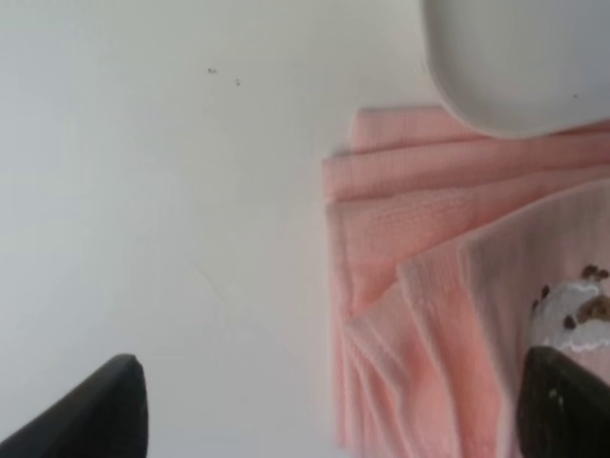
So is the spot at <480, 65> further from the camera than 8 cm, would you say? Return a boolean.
True
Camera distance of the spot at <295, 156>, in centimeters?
20.2 cm
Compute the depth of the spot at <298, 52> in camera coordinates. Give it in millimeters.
191 mm
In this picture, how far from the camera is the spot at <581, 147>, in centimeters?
20.8 cm
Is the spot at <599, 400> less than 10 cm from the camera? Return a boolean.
True
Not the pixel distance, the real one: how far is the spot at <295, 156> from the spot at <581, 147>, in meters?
0.102 m
